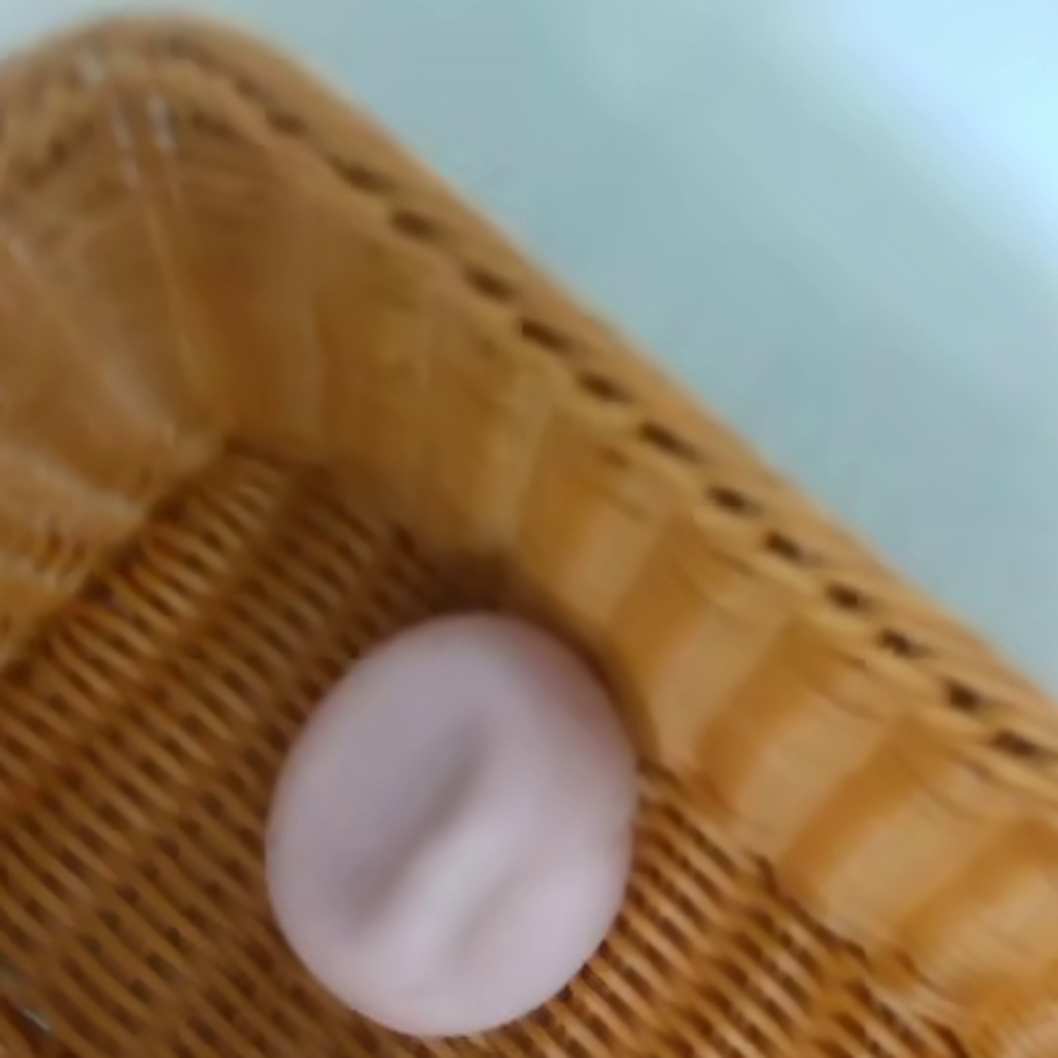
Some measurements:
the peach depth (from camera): 27 centimetres.
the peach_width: 7 centimetres.
